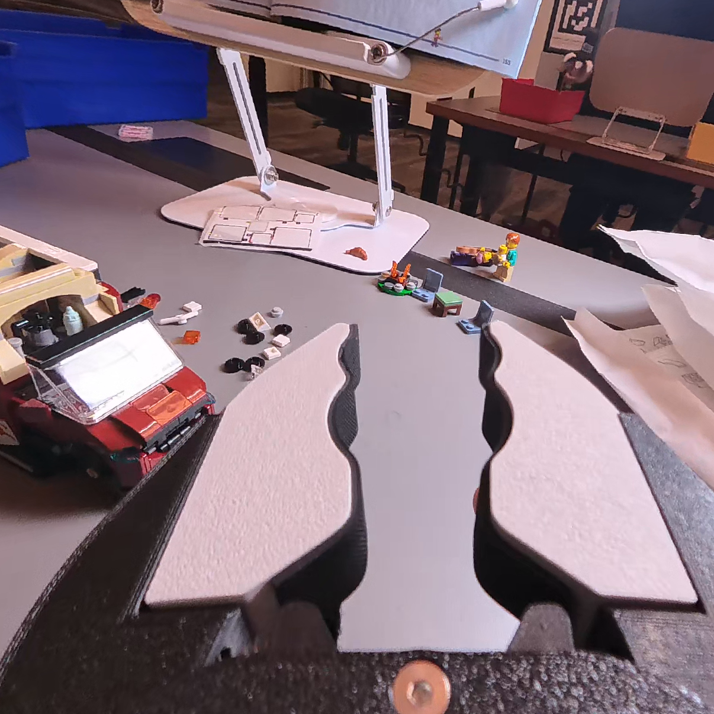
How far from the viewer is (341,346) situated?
4.57 inches

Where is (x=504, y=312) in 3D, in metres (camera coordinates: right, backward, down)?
(0.121, -0.373, -0.035)

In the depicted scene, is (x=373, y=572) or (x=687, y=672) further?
(x=373, y=572)

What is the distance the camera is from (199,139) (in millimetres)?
701

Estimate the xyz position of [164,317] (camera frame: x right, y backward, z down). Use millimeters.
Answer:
(-121, -328, -25)

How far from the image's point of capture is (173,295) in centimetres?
35.1

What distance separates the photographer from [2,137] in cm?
50.6

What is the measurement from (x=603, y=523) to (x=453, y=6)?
1.126 feet

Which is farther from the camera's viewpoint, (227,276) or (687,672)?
(227,276)

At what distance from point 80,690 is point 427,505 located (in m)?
0.173

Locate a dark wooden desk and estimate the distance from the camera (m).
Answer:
(560, 135), 1.410 m

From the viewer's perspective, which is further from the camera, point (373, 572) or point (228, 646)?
point (373, 572)

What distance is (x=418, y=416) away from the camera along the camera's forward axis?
0.870ft

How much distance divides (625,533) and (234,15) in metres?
0.422

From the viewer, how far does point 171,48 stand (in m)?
0.706

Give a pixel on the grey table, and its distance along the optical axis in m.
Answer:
(111, 184), 0.512 m

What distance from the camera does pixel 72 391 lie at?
193 millimetres

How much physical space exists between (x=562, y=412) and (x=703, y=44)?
161.8cm

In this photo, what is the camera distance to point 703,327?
28.5cm
